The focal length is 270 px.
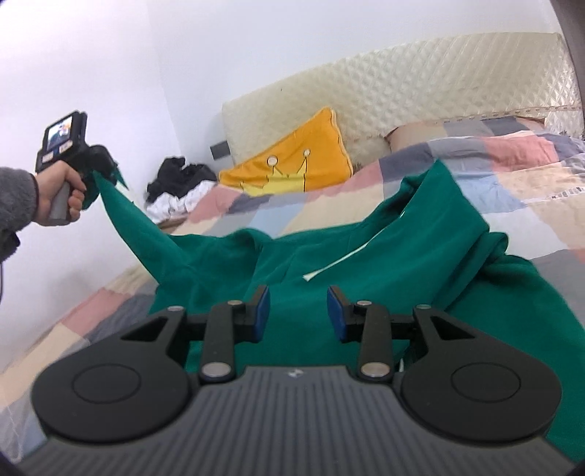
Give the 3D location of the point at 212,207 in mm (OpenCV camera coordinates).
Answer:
(-342, -74, 1024)

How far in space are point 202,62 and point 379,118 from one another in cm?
105.2

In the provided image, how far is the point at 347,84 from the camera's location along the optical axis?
102.8 centimetres

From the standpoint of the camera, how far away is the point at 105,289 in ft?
2.136

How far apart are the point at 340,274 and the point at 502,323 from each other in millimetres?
189

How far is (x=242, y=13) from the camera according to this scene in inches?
42.93

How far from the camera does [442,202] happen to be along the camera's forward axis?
0.336 meters

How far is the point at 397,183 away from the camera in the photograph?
0.715 meters

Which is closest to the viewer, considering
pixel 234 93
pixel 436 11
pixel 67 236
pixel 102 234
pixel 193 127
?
pixel 436 11

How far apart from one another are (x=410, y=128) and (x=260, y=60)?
81.5 cm

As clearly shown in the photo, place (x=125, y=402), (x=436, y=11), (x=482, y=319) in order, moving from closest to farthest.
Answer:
1. (x=125, y=402)
2. (x=482, y=319)
3. (x=436, y=11)

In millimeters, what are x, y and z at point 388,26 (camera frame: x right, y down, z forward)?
(391, -876, 909)

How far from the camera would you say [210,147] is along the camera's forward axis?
1.514 m

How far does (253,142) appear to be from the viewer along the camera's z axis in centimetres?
128.1

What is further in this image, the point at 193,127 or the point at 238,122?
the point at 193,127

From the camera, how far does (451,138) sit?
708 millimetres

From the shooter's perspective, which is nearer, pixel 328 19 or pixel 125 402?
pixel 125 402

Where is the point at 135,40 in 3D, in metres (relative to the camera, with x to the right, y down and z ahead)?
(-1.045, -1.177, 1.179)

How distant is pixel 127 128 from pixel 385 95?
1.333m

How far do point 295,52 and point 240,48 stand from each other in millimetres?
321

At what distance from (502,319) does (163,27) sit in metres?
2.019

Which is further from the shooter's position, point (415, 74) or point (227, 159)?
point (227, 159)

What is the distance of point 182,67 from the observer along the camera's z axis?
1.334m
